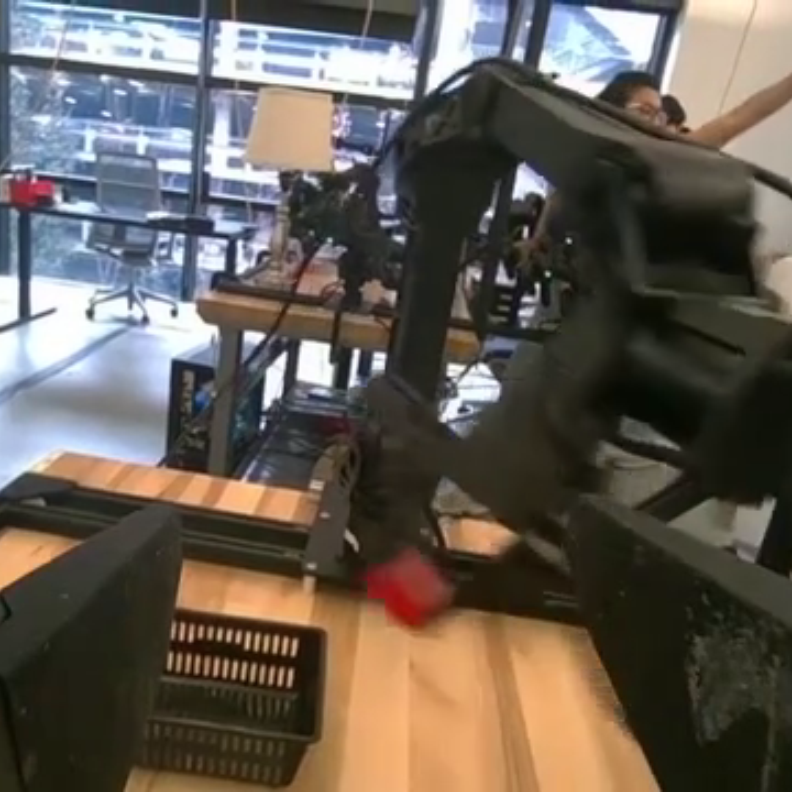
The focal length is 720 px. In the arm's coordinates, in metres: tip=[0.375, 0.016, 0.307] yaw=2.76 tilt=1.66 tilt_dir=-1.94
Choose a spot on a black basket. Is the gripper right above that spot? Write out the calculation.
Black basket: at (238, 707)
Where the gripper would land: below the picture
Offset right in the picture ≈ -0.032 m
Offset up in the picture ≈ 0.330 m
Picture right, in the arm's axes = (cos(yaw), sin(yaw)) = (cos(2.76), sin(2.76)) = (-0.928, 0.372)
Picture up, in the arm's axes = (-sin(yaw), cos(yaw)) = (-0.372, -0.928)
Move = offset right × picture right + offset up × picture up = -0.032 × (-0.928, 0.372) + 0.330 × (-0.372, -0.928) = (-0.093, -0.318) m
New position = tip + move = (0.375, 0.016) + (-0.093, -0.318) = (0.282, -0.302) m
Length of the move = √((-0.093)² + (-0.318)²) = 0.331 m
Lined up (within 0.02 m)? 0.331 ≥ 0.02, so no
